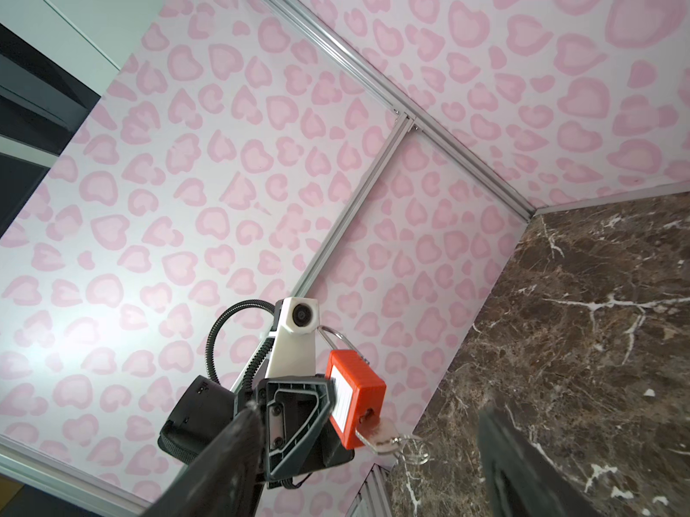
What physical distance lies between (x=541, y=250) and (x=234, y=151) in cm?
71.1

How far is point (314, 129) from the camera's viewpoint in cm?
69.5

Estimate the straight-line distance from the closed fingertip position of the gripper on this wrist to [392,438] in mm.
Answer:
85

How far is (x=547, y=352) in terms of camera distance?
461mm

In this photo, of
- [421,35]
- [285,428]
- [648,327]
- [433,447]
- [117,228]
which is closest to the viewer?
[285,428]

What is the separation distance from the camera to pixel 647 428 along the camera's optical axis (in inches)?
11.81

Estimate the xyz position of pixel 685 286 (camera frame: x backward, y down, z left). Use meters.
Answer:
(-0.335, 0.033, -0.434)

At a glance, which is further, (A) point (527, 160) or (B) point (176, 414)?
(A) point (527, 160)

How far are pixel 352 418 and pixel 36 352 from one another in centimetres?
78.3

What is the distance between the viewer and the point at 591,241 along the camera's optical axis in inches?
19.53

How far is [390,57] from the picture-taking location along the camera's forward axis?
24.39 inches

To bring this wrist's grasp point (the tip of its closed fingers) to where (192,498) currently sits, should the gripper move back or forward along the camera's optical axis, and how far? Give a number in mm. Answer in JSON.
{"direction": "back", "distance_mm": 31}

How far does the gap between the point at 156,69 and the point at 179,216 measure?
0.295 meters

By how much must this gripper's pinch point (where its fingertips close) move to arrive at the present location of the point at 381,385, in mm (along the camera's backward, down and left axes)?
(-81, 22, -17)

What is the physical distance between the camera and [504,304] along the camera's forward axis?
24.19 inches

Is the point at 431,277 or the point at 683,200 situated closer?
the point at 683,200

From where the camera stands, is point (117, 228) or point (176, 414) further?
point (117, 228)

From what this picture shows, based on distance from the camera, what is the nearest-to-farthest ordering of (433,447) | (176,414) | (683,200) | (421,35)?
1. (176,414)
2. (683,200)
3. (421,35)
4. (433,447)

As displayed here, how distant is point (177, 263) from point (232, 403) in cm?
46.2

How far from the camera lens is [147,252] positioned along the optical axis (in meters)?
0.661

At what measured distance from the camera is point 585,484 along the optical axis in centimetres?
32.3

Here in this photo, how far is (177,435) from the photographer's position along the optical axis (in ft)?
0.913

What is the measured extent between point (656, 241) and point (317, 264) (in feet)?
1.947

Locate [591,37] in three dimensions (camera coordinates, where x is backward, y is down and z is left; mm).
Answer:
(-357, -272, -325)

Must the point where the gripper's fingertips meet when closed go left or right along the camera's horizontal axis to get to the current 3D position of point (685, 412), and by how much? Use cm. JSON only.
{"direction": "right", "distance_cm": 35.6}

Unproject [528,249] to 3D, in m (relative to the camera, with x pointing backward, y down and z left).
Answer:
(-0.639, -0.019, -0.427)

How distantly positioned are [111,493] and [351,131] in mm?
897
